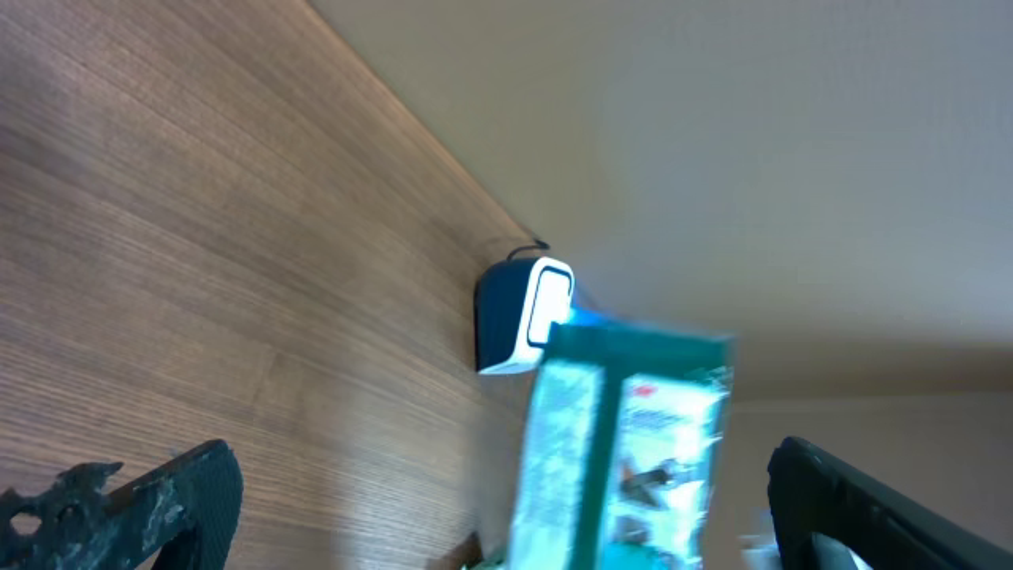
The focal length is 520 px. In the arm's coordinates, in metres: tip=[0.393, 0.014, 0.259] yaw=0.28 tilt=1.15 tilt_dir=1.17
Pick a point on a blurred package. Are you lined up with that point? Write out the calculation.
Blurred package: at (624, 459)
Spot straight below the gripper: (40, 460)
Gap right in the picture ≈ 0.280 m
Gap up in the picture ≈ 0.005 m
Picture right, in the arm's axes = (cos(yaw), sin(yaw)) = (cos(0.28), sin(0.28)) = (0.961, 0.276)
Picture up, in the arm's axes = (-sin(yaw), cos(yaw)) = (-0.276, 0.961)
Move = gap right * picture right + gap up * picture up = 0.280 * (0.961, 0.276) + 0.005 * (-0.276, 0.961) = (0.268, 0.082) m
Goal = tip + move = (0.393, 0.014) + (0.268, 0.082) = (0.661, 0.096) m
Length of the move = sqrt(0.268^2 + 0.082^2) = 0.280 m
Lined up (within 0.02 m)? 0.280 >= 0.02, so no
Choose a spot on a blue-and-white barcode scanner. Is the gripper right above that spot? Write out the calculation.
Blue-and-white barcode scanner: at (523, 317)
Spot straight below the gripper: (40, 460)
Gap right in the picture ≈ 0.321 m
Gap up in the picture ≈ 0.138 m
Picture right, in the arm's axes = (cos(yaw), sin(yaw)) = (cos(0.28), sin(0.28)) = (0.961, 0.276)
Picture up, in the arm's axes = (-sin(yaw), cos(yaw)) = (-0.276, 0.961)
Move = gap right * picture right + gap up * picture up = 0.321 * (0.961, 0.276) + 0.138 * (-0.276, 0.961) = (0.270, 0.221) m
Goal = tip + move = (0.393, 0.014) + (0.270, 0.221) = (0.663, 0.235) m
Length of the move = sqrt(0.270^2 + 0.221^2) = 0.349 m
Lined up (within 0.02 m)? 0.349 >= 0.02, so no
